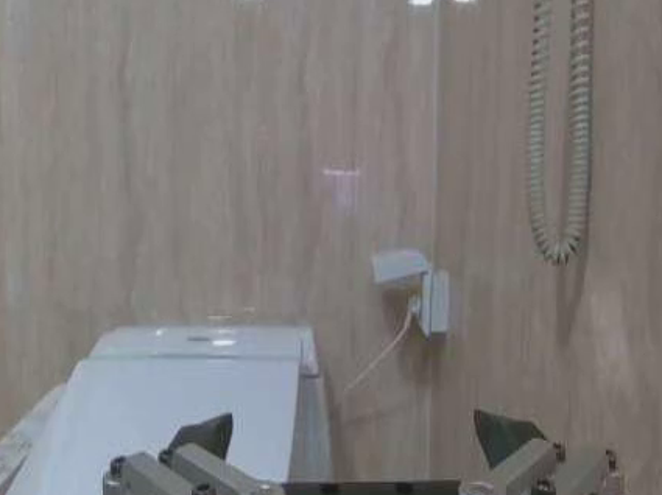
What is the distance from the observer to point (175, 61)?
1149mm

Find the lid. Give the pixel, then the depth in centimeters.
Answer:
(179, 399), 78.2 centimeters

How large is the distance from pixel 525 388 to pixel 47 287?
1047mm

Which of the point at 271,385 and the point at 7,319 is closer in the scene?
the point at 271,385

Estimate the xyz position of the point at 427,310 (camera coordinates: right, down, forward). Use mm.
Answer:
(202, 99, 1056)

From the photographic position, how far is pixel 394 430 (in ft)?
3.80

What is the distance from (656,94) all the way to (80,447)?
0.75 meters

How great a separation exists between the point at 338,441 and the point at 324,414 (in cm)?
19.7

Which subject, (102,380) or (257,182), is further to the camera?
(257,182)

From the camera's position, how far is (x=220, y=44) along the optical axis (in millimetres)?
1151

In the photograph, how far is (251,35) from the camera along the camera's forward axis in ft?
3.78

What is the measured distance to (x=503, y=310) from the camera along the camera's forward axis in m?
0.73

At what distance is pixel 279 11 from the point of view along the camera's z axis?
1.15 m

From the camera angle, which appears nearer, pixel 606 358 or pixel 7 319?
pixel 606 358

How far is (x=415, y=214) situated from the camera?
46.28 inches

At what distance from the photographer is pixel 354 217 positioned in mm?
1174

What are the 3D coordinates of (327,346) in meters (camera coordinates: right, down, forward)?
(-0.010, 0.173, 1.173)

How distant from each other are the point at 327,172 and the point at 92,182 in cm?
53.9
